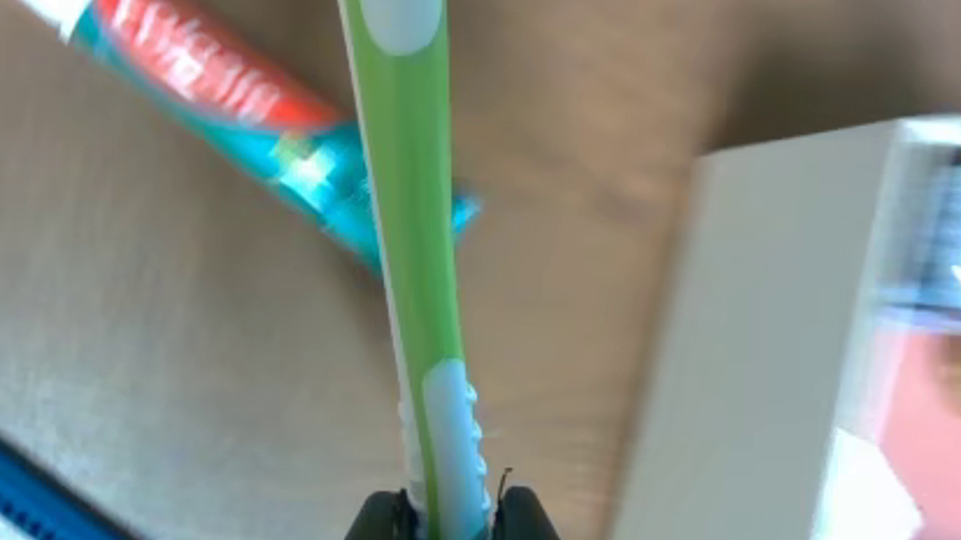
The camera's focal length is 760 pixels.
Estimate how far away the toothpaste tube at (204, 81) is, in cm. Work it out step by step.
Physical span ≈ 2.7 cm
Edges: (178, 117), (237, 38)
Span in pixels = √((237 - 178)² + (117 - 38)²) = 99 px
Depth = focal length × physical span / span in pixels = 760 × 2.7 / 99 = 20.7 cm
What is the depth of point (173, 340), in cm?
22.0
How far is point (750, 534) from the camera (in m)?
0.21
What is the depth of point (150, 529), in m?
0.22
